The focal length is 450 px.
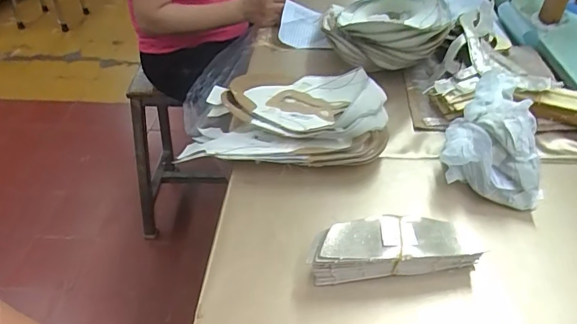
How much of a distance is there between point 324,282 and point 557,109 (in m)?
0.442

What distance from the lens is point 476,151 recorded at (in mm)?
541

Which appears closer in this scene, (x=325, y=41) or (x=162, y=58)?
(x=325, y=41)

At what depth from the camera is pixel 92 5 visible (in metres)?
2.622

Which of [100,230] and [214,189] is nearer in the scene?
[214,189]

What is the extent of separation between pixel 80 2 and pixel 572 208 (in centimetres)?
270.6

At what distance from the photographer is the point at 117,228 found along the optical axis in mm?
1624

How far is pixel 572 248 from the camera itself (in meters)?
0.509

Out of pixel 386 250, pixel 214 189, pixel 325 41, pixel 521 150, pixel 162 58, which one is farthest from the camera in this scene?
pixel 214 189

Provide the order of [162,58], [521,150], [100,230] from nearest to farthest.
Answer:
[521,150] → [162,58] → [100,230]

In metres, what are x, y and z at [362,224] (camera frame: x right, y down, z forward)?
(0.075, 0.063, 0.456)

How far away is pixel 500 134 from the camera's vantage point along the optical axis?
0.530m

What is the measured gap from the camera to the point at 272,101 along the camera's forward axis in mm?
694

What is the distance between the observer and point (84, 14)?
2.605 m

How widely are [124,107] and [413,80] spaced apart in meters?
1.363

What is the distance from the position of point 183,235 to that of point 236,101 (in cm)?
93.7

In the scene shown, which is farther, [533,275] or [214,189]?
[214,189]

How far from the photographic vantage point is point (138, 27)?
1029mm

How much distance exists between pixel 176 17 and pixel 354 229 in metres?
0.773

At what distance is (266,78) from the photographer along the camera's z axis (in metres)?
0.741

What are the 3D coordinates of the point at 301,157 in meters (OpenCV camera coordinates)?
(0.016, -0.006, 0.585)

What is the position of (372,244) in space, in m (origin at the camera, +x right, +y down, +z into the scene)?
(0.084, 0.083, 0.452)

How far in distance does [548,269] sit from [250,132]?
402mm
